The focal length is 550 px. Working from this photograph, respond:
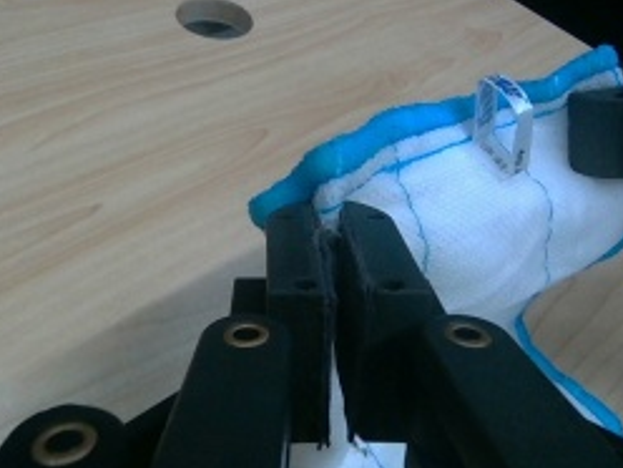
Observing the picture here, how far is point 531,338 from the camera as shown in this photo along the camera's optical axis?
243 mm

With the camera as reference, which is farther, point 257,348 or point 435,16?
point 435,16

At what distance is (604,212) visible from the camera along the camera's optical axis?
0.524 feet

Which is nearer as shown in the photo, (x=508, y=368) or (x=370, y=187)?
(x=508, y=368)

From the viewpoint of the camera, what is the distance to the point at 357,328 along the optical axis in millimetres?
80

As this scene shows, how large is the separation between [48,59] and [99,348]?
0.591 ft

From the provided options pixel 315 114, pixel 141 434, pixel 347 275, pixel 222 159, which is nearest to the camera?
pixel 141 434

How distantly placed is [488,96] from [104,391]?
0.501ft

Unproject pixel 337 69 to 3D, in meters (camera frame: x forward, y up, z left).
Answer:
(0.343, 0.103, -0.016)

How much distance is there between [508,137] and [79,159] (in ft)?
0.640

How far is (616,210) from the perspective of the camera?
163 millimetres

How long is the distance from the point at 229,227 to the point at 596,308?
175 millimetres

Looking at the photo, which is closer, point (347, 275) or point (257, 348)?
point (257, 348)

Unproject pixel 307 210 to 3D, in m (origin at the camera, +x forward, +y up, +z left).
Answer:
(0.098, 0.004, 0.001)

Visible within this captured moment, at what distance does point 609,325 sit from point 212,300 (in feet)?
0.593

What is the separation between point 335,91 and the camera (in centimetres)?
32.7

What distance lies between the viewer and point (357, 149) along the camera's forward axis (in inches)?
3.87

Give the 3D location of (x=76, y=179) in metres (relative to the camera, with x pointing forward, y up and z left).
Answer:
(0.241, 0.025, 0.107)

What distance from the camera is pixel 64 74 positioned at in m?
0.284

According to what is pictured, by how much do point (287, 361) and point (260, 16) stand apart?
33.8 cm

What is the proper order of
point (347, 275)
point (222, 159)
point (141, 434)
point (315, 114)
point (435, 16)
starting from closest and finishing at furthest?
1. point (141, 434)
2. point (347, 275)
3. point (222, 159)
4. point (315, 114)
5. point (435, 16)

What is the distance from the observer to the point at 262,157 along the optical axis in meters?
0.277

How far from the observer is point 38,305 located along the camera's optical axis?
199 mm
